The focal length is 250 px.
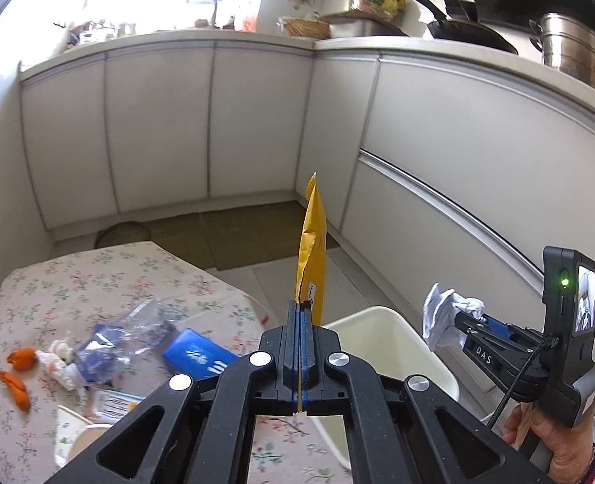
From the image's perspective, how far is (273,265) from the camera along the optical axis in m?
0.864

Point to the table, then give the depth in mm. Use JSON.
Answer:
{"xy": [95, 274], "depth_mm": 363}

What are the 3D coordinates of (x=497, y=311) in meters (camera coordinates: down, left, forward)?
(0.146, -0.426, 0.403)

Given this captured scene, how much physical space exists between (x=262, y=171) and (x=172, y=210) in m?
0.426

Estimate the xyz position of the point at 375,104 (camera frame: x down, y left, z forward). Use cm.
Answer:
(-39.8, -22.3, 63.4)

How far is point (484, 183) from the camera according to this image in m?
0.404

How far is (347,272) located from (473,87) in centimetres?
70.3

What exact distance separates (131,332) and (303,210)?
1.003 meters

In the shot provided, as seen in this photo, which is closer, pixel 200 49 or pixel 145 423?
pixel 145 423

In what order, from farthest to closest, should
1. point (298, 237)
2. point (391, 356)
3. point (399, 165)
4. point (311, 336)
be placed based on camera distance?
point (298, 237) → point (399, 165) → point (391, 356) → point (311, 336)

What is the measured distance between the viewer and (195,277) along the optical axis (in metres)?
0.436

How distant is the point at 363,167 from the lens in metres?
0.740

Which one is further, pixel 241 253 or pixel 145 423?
pixel 241 253

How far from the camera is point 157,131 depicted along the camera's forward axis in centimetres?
75.6

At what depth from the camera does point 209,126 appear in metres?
0.841

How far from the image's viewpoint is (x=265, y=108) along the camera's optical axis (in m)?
0.894

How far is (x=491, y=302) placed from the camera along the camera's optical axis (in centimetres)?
41.6

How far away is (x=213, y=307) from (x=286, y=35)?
1201 mm
